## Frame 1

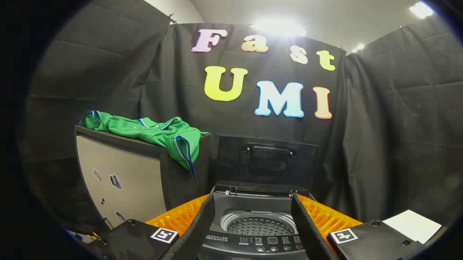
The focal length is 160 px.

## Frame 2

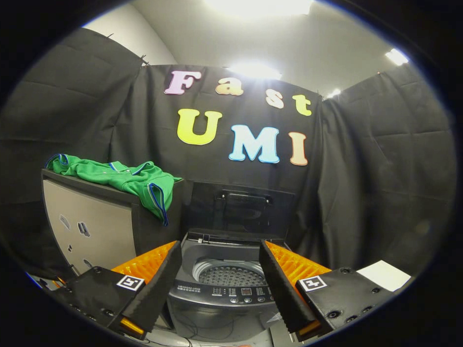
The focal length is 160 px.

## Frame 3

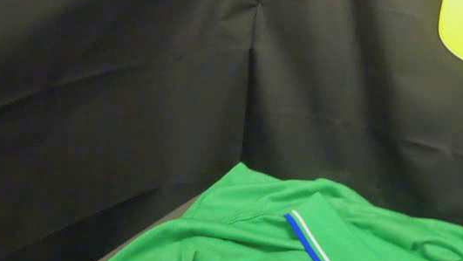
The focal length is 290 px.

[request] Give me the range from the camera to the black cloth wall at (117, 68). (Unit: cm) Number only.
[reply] 58.4
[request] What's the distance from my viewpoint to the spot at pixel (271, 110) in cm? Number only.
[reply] 81.2
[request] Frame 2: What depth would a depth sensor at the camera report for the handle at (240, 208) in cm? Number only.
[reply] 52.2
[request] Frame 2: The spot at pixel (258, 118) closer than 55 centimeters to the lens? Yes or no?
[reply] No
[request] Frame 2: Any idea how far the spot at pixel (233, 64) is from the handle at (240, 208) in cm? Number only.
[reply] 163.7
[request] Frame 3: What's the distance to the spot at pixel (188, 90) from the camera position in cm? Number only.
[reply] 71.1
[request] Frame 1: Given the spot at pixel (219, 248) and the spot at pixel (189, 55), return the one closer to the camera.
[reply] spot at pixel (219, 248)
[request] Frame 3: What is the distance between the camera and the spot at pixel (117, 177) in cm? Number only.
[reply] 64.7
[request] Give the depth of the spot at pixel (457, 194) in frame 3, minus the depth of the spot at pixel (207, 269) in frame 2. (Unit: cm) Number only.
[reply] 11.3
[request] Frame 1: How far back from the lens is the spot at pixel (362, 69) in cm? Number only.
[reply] 88.9
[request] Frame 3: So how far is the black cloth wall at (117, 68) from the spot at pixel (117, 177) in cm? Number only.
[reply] 27.8
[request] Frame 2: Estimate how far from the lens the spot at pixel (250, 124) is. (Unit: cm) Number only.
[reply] 112.6
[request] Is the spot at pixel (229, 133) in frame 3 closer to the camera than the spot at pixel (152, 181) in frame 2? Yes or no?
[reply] No
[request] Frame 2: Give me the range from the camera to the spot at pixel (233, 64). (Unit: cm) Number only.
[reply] 129.6
